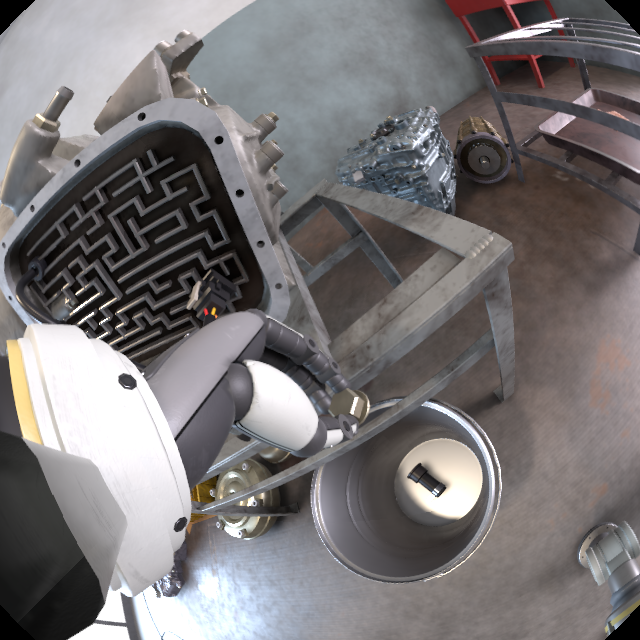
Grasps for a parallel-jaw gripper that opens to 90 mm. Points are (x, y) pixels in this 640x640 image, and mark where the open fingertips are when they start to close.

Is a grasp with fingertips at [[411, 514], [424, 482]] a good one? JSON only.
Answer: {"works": false, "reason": "finger_hits_object"}

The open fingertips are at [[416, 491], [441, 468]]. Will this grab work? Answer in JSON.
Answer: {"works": true}

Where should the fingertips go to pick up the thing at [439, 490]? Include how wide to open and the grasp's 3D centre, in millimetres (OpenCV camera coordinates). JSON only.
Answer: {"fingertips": [[422, 488], [437, 472]], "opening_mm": 50, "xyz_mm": [237, 346, 446]}

